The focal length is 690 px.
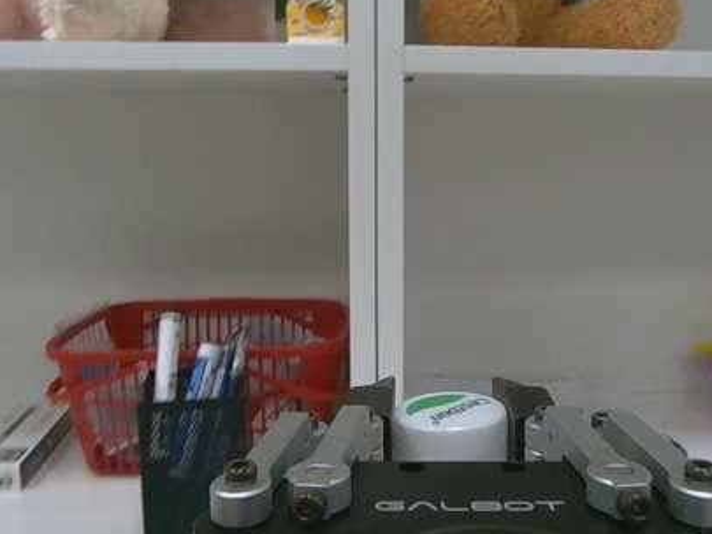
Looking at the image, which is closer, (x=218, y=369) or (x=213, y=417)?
(x=213, y=417)

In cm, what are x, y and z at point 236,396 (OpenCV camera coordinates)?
(-8.0, 8.7, 47.4)

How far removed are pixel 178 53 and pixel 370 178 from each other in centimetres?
15.0

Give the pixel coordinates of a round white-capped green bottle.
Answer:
(449,425)

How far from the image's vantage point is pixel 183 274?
0.72 meters

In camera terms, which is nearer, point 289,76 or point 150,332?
point 289,76

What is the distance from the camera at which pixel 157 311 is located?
716 mm

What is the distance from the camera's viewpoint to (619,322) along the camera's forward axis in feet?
2.40

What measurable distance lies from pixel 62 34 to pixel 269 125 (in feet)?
0.81

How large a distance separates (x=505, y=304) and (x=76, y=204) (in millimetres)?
453

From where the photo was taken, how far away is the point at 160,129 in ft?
2.28

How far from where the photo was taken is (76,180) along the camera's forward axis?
70.5 centimetres

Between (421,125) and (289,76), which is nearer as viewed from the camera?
(289,76)

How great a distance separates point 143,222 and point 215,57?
0.30 m

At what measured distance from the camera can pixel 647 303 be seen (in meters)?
0.73

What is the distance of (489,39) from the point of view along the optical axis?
0.47m

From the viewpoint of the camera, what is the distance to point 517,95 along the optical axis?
0.65 metres

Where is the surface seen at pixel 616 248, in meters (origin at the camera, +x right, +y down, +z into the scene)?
(0.280, -0.020, 0.716)
